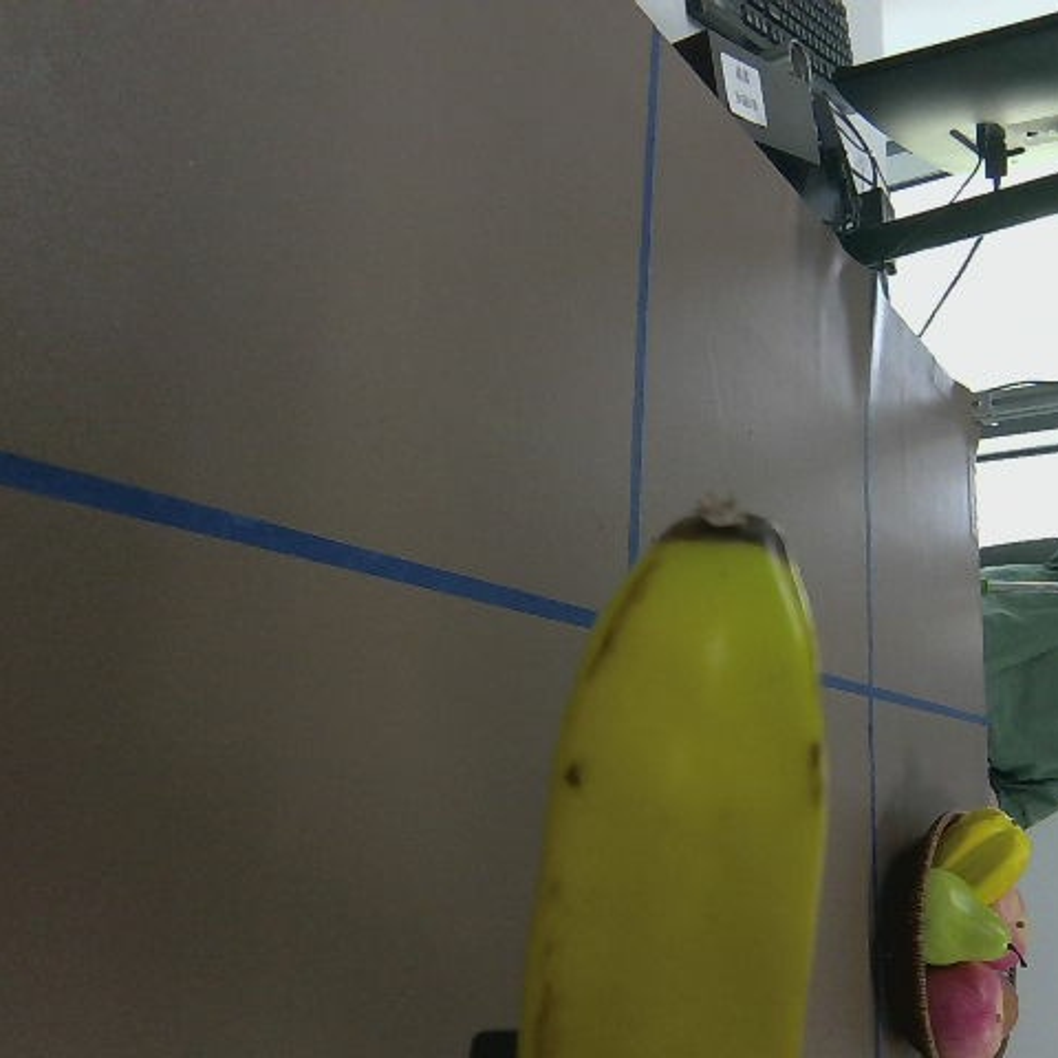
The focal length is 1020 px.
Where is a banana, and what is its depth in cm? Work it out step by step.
Position in the image: (675, 915)
Endpoints: (552, 774), (826, 806)
Size in pixels = √((826 - 552)² + (806 - 774)²) = 276 px
Physical size ≈ 3.8 cm
Depth = focal length · physical size / size in pixels = 1020 · 3.8 / 276 = 14.0 cm
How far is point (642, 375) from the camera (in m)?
0.62
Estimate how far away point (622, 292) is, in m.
0.60
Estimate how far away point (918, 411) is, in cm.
109.0
